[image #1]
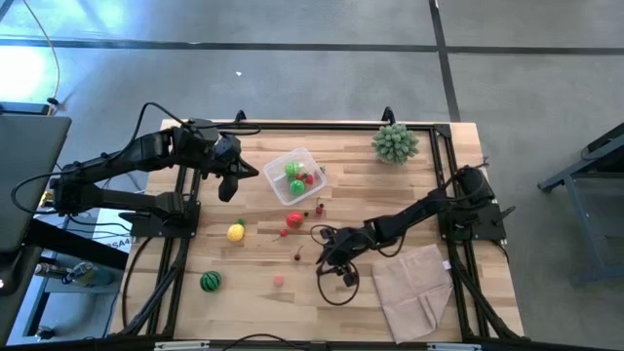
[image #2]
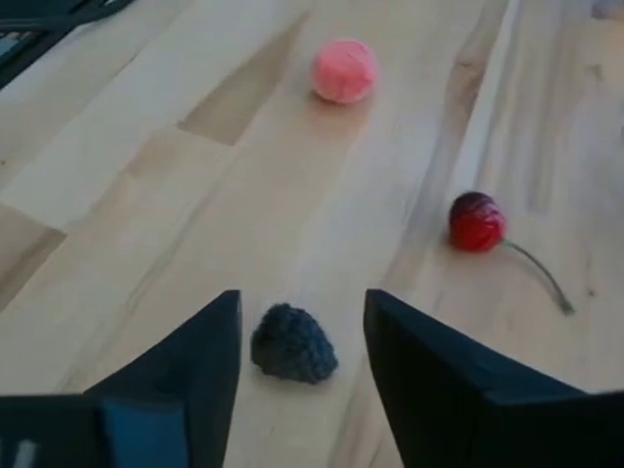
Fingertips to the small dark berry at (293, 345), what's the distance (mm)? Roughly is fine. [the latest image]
Approximately 22 millimeters.
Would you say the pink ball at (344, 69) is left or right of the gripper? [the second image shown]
right
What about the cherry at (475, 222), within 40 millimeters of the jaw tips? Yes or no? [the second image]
No.
